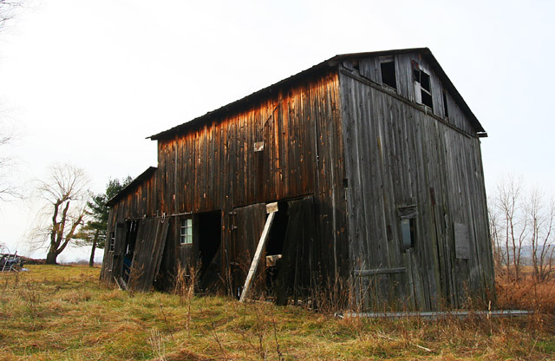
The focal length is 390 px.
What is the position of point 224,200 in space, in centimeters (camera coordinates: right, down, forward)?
(-167, 61, 1232)

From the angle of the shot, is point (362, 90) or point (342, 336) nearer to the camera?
point (342, 336)

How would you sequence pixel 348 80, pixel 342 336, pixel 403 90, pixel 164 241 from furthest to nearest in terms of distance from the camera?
pixel 164 241
pixel 403 90
pixel 348 80
pixel 342 336

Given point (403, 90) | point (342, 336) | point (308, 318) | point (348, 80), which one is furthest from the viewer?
point (403, 90)

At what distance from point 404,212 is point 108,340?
7.60 metres

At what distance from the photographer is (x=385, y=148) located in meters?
10.4

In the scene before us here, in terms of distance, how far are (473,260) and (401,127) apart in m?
5.39

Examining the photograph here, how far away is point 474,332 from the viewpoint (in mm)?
6762

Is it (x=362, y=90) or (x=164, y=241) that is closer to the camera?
(x=362, y=90)

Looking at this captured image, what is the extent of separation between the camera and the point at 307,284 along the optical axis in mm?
9250

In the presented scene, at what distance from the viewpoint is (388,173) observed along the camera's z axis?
1034cm

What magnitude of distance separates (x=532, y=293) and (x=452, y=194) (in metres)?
6.87

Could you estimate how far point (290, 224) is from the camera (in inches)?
389

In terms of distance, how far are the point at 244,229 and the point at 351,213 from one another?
3.66 meters

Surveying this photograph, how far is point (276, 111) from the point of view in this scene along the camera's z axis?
11.0 m

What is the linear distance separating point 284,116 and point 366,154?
250 centimetres

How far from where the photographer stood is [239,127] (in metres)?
12.2

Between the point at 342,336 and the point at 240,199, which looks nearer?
the point at 342,336

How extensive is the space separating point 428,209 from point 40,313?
32.6 ft

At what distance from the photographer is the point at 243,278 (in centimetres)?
1130

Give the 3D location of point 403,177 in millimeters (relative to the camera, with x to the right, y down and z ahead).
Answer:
(3452, -83, 10766)

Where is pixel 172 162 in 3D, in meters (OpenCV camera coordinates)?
(-3.98, -0.67, 14.85)

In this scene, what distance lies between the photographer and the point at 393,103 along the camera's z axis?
1101 centimetres
